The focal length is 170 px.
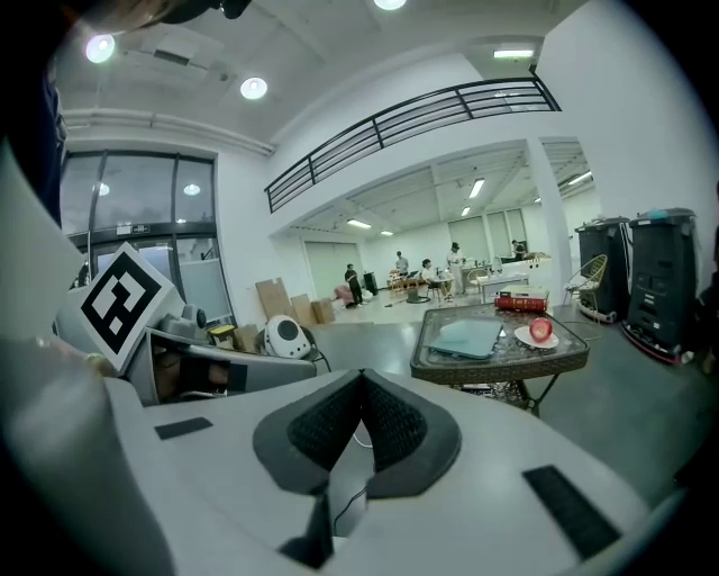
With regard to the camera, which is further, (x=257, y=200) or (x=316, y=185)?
(x=257, y=200)

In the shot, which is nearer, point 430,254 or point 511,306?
point 511,306

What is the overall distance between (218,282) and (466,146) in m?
4.976

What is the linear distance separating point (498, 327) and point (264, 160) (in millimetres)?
5761

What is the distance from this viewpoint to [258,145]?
3153 mm

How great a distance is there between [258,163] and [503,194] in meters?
6.844

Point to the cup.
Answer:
(540, 330)

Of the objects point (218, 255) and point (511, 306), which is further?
point (218, 255)

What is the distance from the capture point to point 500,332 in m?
0.554

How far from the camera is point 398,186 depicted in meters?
3.158

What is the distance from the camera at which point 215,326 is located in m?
2.816

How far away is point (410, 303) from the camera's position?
4.700 m

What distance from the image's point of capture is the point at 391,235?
627.5cm

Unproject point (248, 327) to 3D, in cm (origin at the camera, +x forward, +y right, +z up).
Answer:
(288.4, -215.2, -77.4)

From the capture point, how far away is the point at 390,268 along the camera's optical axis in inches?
251.23

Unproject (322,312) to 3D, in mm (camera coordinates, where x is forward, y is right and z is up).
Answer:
(4482, -1018, -660)

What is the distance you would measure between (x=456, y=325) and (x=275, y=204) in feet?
14.938

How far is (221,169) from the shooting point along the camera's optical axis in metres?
2.736
